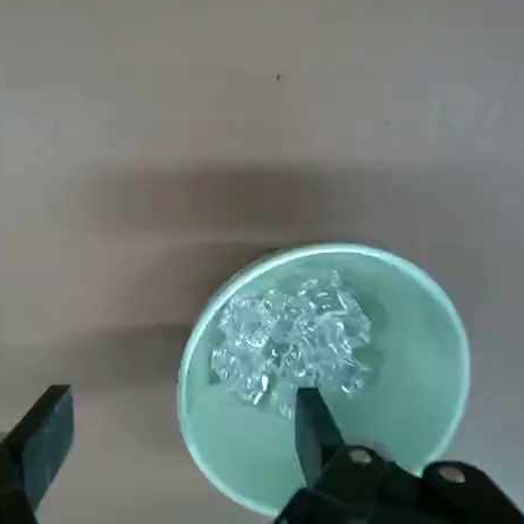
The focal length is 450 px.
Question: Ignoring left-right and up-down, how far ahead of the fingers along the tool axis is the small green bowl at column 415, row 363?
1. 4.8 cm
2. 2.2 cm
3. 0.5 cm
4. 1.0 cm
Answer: 1

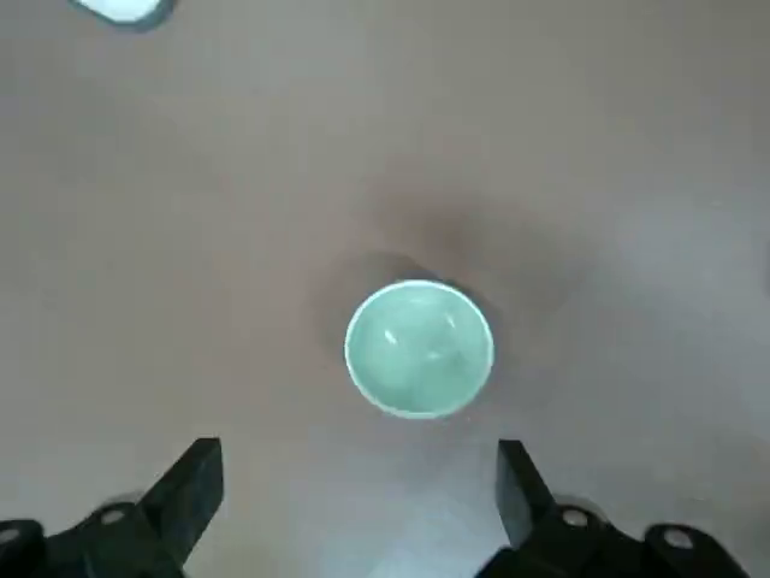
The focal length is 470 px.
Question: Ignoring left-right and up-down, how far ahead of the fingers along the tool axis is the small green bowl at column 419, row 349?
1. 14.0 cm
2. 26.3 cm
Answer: 2

